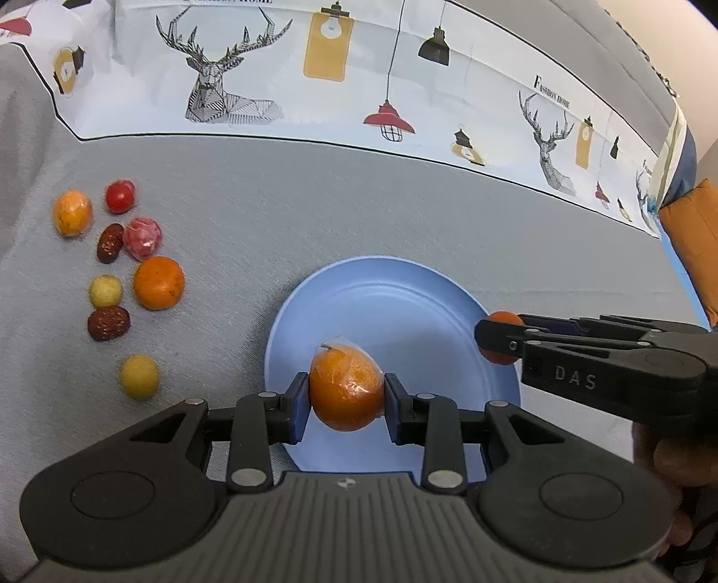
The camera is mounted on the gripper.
> Taking depth into account, what's the distance between the point at (438, 314) and the point at (446, 119), in cm? A rough figure will do. Don't use digits.
Thirty-six centimetres.
> Any idea how far the point at (345, 409) is from the point at (481, 369), in cm? A rough figure will do. Don't use digits.
Eighteen centimetres.
> how far apart the point at (219, 548) and the point at (238, 112)
Report lengths in cm. A rough figure will do. Don't use digits.
Forty-three centimetres.
> Please report the distance between the lens and the point at (438, 314). Report lengths in cm. A rough figure will do. Don't use digits.
Twenty-eight centimetres.
> Estimate the camera's range to the point at (481, 369). Report lengths in cm. A rough figure will do. Don't use digits.
Twenty-six centimetres.
